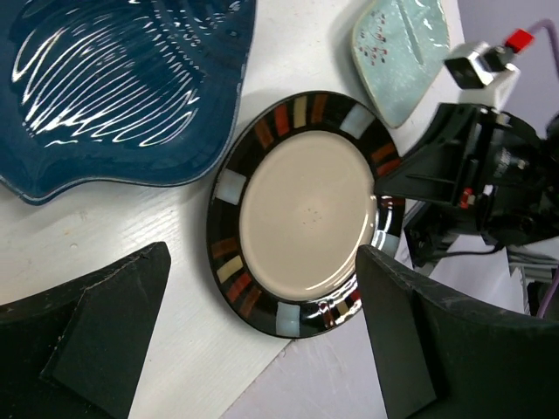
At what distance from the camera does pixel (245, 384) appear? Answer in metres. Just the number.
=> 0.306
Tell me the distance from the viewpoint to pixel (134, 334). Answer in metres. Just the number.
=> 0.116
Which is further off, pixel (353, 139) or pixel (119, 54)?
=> pixel (353, 139)
